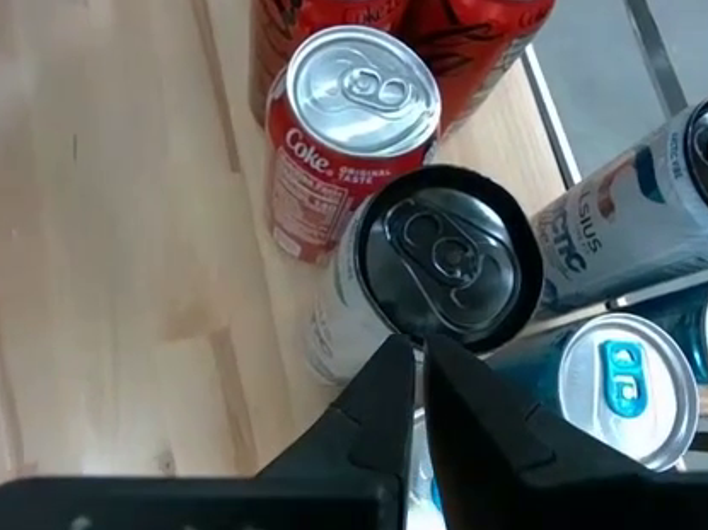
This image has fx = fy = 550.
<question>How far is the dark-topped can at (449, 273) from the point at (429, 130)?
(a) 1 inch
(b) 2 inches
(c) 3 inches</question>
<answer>c</answer>
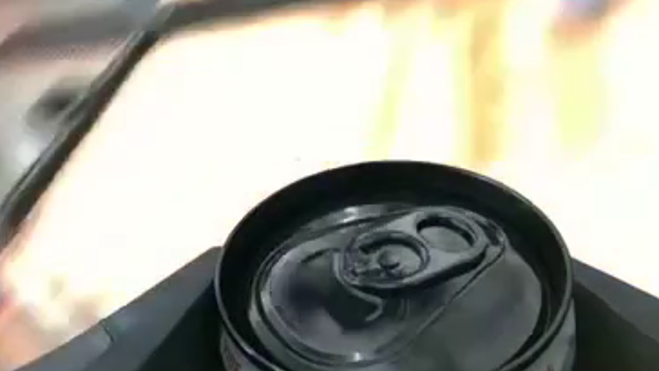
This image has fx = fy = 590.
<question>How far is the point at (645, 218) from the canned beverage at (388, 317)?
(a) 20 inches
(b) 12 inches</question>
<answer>b</answer>
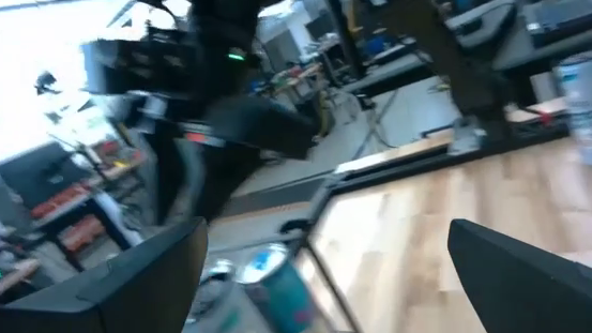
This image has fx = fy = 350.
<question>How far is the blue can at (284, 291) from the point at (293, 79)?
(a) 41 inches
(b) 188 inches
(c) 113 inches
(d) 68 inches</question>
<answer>b</answer>
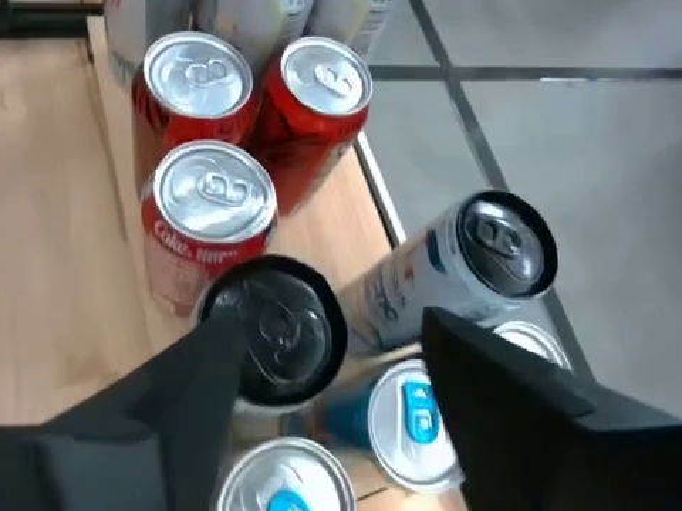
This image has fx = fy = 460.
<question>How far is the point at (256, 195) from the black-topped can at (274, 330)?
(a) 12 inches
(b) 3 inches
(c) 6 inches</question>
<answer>b</answer>
